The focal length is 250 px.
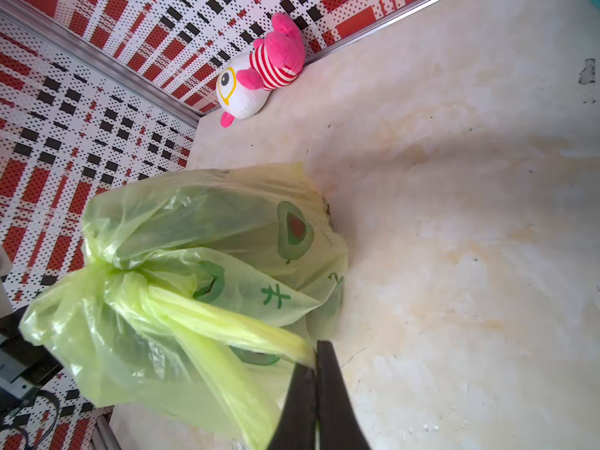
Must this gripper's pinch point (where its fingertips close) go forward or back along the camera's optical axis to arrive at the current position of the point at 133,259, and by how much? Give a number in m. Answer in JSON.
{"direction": "forward", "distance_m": 0.032}

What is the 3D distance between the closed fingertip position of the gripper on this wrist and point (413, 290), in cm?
17.7

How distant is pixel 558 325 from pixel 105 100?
856mm

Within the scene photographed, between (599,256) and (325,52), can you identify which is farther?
(325,52)

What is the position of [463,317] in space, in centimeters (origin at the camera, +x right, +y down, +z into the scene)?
(14.0, 7.3, 20.7)

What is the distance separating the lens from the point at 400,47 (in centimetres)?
32.5

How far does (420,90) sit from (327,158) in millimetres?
138

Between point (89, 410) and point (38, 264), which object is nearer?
point (38, 264)

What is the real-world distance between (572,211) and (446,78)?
0.18m

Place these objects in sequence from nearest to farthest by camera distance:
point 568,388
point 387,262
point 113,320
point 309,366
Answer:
point 309,366 < point 113,320 < point 568,388 < point 387,262

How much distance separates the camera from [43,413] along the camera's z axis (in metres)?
0.56

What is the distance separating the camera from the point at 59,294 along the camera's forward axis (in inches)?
5.41

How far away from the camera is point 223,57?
1.803 feet

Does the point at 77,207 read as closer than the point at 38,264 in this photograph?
No

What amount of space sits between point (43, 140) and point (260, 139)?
1.495 feet

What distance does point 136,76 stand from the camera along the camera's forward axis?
64.3 centimetres

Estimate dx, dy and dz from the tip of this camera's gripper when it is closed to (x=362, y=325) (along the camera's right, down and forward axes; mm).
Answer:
(60, 49, 168)

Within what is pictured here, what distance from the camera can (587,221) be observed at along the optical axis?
172 mm

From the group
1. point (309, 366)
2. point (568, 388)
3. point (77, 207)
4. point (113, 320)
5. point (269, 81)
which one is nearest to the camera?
point (309, 366)

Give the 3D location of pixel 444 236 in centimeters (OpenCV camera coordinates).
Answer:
(13.8, 1.0, 23.2)

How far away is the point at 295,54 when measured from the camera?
0.41 m

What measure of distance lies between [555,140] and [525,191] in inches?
1.80

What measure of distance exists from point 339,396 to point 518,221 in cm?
22.0

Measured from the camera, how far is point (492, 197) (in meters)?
0.21

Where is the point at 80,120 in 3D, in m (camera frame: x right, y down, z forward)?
(-0.488, -0.219, 0.590)

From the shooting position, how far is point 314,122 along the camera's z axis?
0.40m

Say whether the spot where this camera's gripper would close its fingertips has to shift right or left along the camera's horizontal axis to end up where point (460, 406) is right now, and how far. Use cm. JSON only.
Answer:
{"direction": "right", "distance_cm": 12.2}
